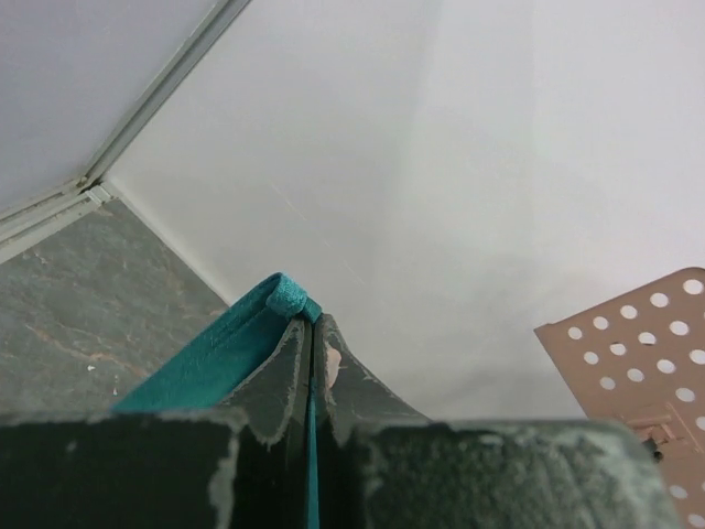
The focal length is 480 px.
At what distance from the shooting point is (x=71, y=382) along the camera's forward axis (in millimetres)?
597

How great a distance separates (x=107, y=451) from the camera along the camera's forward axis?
1.23 inches

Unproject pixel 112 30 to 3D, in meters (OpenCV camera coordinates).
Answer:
(-0.278, -0.272, 0.530)

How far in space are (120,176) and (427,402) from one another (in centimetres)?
78.1

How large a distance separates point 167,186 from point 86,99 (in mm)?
275

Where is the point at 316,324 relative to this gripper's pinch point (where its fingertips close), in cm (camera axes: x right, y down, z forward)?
(0.2, -0.2, -1.5)

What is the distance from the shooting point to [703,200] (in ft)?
2.564

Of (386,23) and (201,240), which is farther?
(201,240)

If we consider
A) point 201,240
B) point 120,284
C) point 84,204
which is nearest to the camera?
point 120,284

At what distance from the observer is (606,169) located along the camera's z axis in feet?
2.574

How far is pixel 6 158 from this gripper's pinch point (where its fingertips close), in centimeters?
62.5

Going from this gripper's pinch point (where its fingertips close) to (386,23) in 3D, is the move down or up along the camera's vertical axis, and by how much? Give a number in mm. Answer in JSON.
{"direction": "up", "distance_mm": 389}

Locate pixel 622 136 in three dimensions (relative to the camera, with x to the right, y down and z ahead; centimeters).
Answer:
(41.5, -19.8, 76.1)

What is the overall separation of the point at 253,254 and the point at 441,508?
36.19 inches

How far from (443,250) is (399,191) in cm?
13.8

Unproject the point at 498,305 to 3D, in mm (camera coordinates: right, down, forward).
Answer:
(273, 78, 917)

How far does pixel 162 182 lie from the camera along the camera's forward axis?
88.6cm

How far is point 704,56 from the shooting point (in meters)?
0.702

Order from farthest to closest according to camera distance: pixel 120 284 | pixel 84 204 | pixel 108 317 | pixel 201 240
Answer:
1. pixel 201 240
2. pixel 84 204
3. pixel 120 284
4. pixel 108 317

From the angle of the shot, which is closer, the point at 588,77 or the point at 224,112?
the point at 588,77

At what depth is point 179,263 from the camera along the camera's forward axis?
89.6 centimetres

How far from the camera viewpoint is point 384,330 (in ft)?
3.176

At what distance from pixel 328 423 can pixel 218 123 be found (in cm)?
83.8

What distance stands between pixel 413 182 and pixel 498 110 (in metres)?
0.174

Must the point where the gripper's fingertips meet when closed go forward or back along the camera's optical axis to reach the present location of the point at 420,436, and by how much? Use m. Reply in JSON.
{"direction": "back", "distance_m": 0.115}

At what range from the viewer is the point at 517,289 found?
2.942ft
